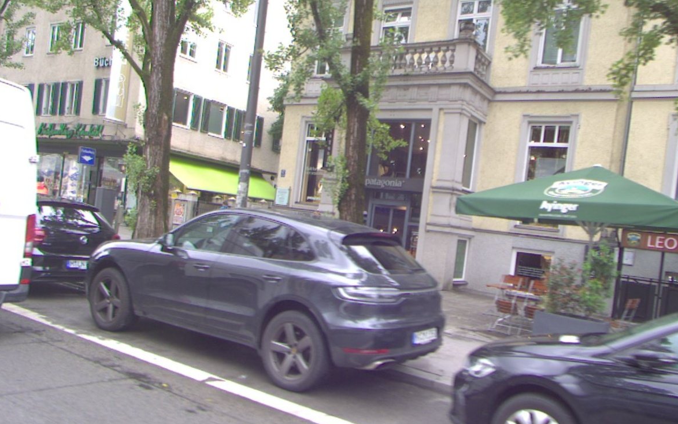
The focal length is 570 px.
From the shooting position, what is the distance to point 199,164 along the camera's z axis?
2827 centimetres

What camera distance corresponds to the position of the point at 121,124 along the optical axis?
26927mm

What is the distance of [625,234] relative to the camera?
1247 centimetres

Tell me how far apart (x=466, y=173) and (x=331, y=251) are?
1200 centimetres

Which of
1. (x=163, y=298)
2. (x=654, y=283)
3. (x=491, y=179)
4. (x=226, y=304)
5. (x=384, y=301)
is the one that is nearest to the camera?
(x=384, y=301)

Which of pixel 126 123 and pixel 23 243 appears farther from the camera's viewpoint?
pixel 126 123

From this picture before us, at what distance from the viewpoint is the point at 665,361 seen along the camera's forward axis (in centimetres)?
326

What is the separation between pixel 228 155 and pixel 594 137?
2043cm

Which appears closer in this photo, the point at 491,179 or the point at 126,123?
the point at 491,179

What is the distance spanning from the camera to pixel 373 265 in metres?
6.35

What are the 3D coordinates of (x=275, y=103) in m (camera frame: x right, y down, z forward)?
(-3.26, -5.44, 30.74)

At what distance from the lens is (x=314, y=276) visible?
208 inches

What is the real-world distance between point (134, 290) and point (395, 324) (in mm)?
3257

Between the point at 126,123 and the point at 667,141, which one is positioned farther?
the point at 126,123

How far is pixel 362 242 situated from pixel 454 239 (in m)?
10.0

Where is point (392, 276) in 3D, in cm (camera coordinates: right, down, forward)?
(51, 59, 534)

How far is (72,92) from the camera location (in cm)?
3056

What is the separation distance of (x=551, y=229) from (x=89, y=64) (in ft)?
77.7

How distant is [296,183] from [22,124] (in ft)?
48.3

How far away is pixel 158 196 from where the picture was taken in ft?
49.0

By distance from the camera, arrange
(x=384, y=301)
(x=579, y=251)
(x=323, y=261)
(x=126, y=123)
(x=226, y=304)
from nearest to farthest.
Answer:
(x=384, y=301)
(x=323, y=261)
(x=226, y=304)
(x=579, y=251)
(x=126, y=123)

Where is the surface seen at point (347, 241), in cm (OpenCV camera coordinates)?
(9, 28, 551)

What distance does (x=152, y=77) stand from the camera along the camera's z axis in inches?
591
